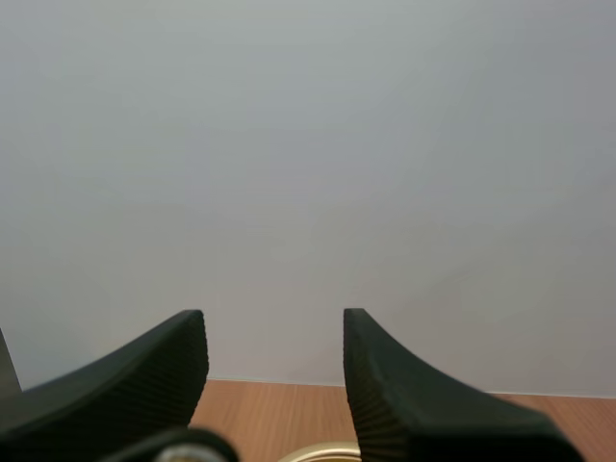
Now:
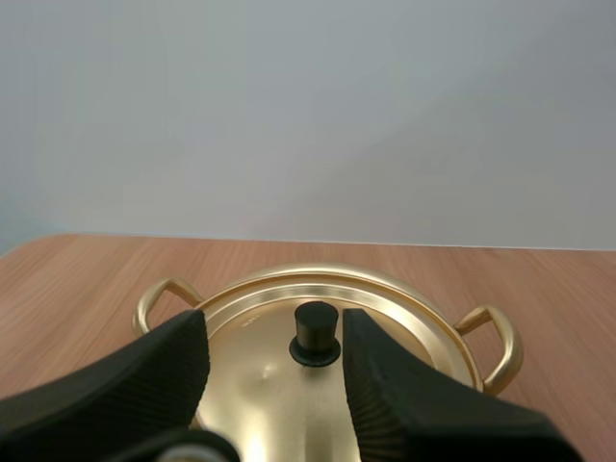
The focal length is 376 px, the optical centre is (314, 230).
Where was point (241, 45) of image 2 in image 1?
[275, 231]
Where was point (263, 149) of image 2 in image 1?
[293, 309]
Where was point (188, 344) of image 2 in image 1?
on the gripper
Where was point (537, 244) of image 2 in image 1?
[553, 391]
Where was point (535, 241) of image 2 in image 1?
[551, 388]
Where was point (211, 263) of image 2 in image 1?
[244, 412]
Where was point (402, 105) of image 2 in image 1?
[415, 275]
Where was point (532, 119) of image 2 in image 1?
[534, 286]
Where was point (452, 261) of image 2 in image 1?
hidden
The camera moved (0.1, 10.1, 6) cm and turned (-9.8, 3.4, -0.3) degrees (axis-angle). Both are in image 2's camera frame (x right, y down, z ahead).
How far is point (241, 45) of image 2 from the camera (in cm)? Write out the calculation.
Same point in image 1: (275, 231)
Lens distortion: small
With the camera's turn undone = (275, 231) rotated by (9.8, -3.4, 0.3) degrees = (252, 166)
Parallax in y = 166 - 45 = 121 px
Pixels from centre = 166 - 230 = -64 px
Depth = (focal length * move down - pixels from centre * move ahead) / parallax = (376 * 10.1 - (-64) * 6) / 121 = (3797.6 - (-384)) / 121 = 4181.6 / 121 = 34.6 cm
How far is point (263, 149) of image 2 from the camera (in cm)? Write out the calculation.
Same point in image 1: (293, 309)
Lens distortion: small
With the camera's turn undone = (293, 309) rotated by (9.8, -3.4, 0.3) degrees = (271, 244)
Parallax in y = 244 - 149 = 95 px
Pixels from centre = 244 - 230 = 14 px
Depth = (focal length * move down - pixels from centre * move ahead) / parallax = (376 * 10.1 - 14 * 6) / 95 = (3797.6 - 84) / 95 = 3713.6 / 95 = 39.1 cm
